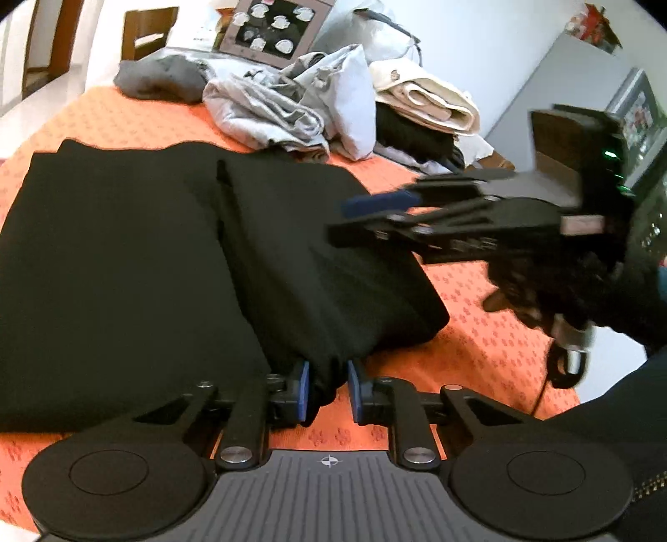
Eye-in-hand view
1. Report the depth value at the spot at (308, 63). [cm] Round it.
40
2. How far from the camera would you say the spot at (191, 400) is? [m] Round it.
0.08
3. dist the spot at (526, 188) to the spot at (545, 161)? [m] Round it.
0.04
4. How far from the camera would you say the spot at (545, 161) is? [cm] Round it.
17
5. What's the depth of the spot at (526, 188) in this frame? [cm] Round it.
16
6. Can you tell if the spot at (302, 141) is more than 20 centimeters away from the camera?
yep
